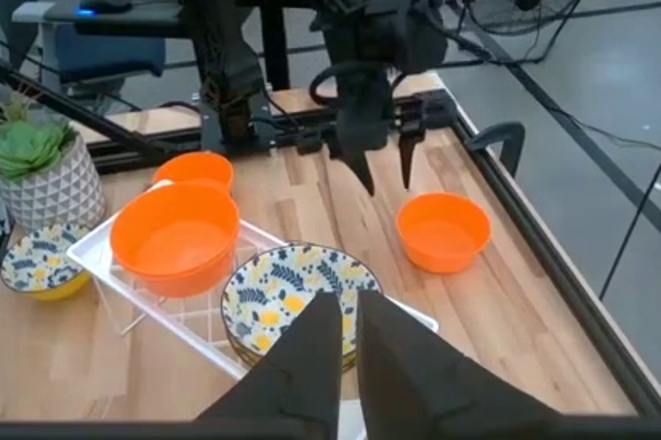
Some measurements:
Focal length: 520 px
Q1. How far from the camera would you say the plain orange mini bowl at x=444, y=231 is? Use mm.
A1. ~716 millimeters.

Q2. What's the distance to the potted green plant from the camera position? Use mm.
A2. ~675 millimeters.

Q3. 60 millimeters: is the plain orange mini bowl at x=444, y=231 wider than that?
A3. Yes.

